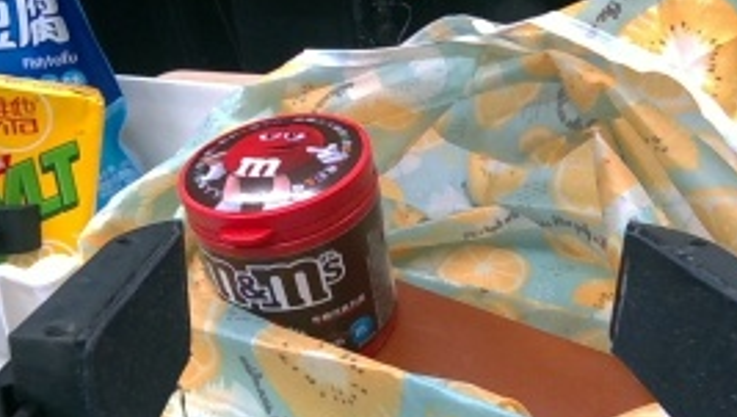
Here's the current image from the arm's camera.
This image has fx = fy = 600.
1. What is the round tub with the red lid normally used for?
Holding candy
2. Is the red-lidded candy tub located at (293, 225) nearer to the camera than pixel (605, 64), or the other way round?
the red-lidded candy tub located at (293, 225)
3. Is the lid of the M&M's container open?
No, it's closed
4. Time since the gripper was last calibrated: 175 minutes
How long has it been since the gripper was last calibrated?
It has been 175 minutes since the gripper was last calibrated.
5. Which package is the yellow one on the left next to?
The yellow package is next to a blue package.
